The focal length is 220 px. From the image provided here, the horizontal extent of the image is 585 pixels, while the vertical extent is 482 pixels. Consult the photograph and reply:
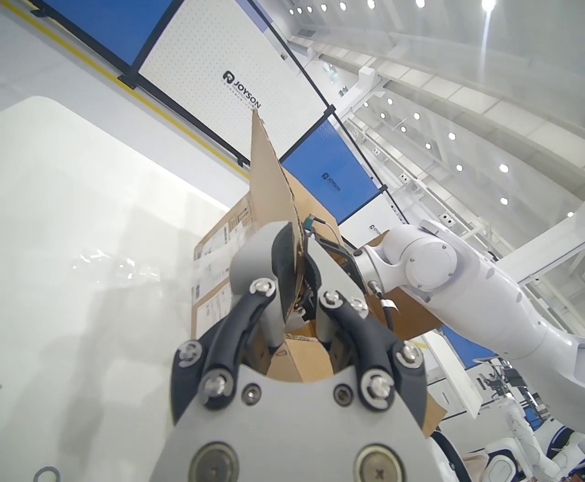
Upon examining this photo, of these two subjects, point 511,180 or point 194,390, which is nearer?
point 194,390

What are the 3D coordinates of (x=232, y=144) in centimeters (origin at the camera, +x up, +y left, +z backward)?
(103.8, 69.3, -229.6)

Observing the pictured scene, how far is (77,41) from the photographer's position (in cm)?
153.1

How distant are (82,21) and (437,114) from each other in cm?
725.6

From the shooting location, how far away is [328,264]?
4.29 inches

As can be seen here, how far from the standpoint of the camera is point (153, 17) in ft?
5.033

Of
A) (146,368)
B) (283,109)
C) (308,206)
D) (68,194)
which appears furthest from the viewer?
(283,109)

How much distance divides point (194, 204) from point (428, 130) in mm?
7763

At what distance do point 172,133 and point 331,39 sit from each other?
8.067m

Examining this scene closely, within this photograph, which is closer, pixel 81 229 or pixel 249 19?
pixel 81 229

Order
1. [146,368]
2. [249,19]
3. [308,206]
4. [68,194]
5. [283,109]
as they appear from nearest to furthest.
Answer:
[146,368], [68,194], [308,206], [249,19], [283,109]

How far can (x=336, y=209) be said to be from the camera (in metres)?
3.302

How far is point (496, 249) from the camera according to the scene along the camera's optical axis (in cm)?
538.9

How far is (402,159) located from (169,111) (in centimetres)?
677.4

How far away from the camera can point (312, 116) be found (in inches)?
90.07

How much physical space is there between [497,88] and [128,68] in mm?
6650

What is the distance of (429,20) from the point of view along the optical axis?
453.2 centimetres

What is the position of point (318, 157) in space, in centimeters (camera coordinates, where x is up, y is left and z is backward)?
(101.8, -24.8, -263.4)

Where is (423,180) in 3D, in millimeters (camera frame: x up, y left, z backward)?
(1893, -3874, -6663)

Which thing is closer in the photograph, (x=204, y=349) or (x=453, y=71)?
(x=204, y=349)

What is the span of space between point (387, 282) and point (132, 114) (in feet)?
7.102

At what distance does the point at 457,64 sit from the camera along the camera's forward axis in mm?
4753

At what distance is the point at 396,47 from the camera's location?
19.016 feet
